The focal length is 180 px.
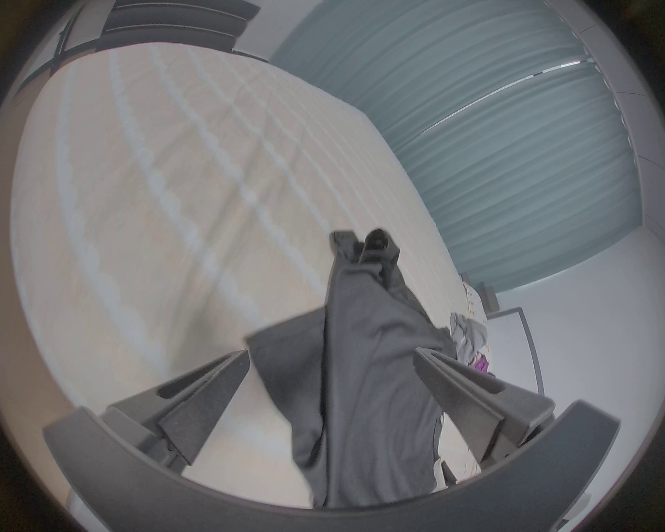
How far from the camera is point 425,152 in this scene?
1162 mm

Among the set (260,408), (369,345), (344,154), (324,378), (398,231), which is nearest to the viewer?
(260,408)

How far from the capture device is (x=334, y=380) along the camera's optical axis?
0.155 meters

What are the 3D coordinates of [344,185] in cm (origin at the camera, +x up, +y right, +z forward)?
(15.4, 2.3, 32.3)

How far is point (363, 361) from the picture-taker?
19.2 centimetres

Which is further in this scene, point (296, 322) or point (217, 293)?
point (296, 322)

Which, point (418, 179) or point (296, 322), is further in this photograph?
point (418, 179)

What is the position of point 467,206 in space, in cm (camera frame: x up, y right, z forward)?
(49.6, 112.0, 122.4)

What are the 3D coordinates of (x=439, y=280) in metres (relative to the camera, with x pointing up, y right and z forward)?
(-0.054, 0.413, 0.630)

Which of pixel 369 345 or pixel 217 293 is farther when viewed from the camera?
pixel 369 345

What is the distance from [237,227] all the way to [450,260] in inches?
51.04

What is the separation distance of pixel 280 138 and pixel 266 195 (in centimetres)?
13.1

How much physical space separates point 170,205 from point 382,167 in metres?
0.676

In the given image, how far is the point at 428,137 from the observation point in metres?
1.085

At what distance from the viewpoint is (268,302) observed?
0.495 ft

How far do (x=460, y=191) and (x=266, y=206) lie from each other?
5.228 feet

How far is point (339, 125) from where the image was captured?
467 millimetres

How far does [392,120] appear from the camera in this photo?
1123mm

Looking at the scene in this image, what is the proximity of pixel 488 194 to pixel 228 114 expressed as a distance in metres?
1.701

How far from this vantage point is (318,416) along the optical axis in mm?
136

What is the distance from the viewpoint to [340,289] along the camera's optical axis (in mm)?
206

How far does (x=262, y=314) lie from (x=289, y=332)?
0.028 meters

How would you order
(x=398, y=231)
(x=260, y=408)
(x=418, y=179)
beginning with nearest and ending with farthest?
(x=260, y=408) → (x=398, y=231) → (x=418, y=179)
